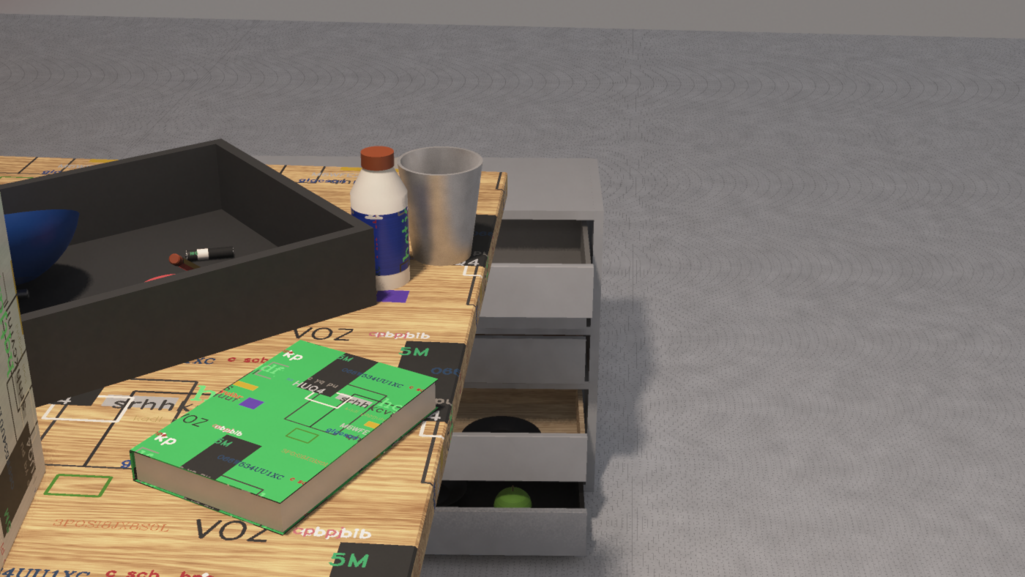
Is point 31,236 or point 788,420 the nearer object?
point 31,236

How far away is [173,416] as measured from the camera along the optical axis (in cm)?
105.9

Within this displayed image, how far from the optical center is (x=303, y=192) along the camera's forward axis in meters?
1.284

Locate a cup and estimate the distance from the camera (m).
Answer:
(441, 202), 1.281 m

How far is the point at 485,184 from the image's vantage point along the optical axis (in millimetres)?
1519

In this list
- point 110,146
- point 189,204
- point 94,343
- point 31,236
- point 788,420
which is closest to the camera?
point 94,343

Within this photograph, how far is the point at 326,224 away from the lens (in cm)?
125.3

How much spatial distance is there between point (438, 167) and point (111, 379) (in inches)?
15.57

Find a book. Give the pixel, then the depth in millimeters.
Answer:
(285, 435), 984 millimeters

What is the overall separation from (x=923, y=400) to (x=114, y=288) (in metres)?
1.966

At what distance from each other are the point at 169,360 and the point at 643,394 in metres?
1.785

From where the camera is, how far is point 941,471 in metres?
2.559

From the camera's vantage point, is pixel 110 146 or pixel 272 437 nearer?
pixel 272 437

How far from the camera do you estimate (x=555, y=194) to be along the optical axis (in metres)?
2.328

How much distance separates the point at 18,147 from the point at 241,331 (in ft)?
10.864

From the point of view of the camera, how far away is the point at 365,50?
5.195 meters

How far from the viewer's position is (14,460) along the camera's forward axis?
914mm

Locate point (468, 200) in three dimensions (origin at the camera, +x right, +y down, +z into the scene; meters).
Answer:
(-0.042, -0.082, 1.294)

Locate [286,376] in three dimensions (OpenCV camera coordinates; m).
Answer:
(-0.175, 0.068, 1.063)
